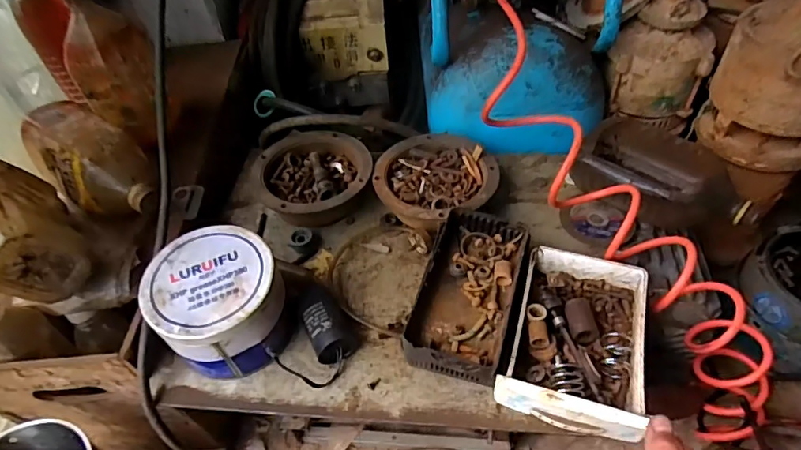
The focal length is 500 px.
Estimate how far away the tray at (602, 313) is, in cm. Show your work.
Edges: (570, 251), (571, 432)
Real size ≈ 17.6 cm
Size in pixels = √((571 - 570)² + (432 - 251)²) = 181 px
Distance from the camera = focal length · real size / size in pixels = 500 · 17.6 / 181 = 48.6 cm
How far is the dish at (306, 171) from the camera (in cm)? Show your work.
Edges: (250, 175), (371, 175)
Real size ≈ 15.5 cm
Size in pixels = 371 - 250 = 121 px
Distance from the camera = focal length · real size / size in pixels = 500 · 15.5 / 121 = 64.0 cm
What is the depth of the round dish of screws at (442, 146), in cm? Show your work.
Edges: (372, 181), (499, 181)
Real size ≈ 16.0 cm
Size in pixels = 499 - 372 = 127 px
Distance from the camera = focal length · real size / size in pixels = 500 · 16.0 / 127 = 63.0 cm
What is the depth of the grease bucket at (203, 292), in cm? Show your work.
Edges: (213, 225), (214, 379)
Real size ≈ 15.4 cm
Size in pixels = √((214 - 213)² + (379 - 225)²) = 154 px
Distance from the camera = focal length · real size / size in pixels = 500 · 15.4 / 154 = 50.0 cm
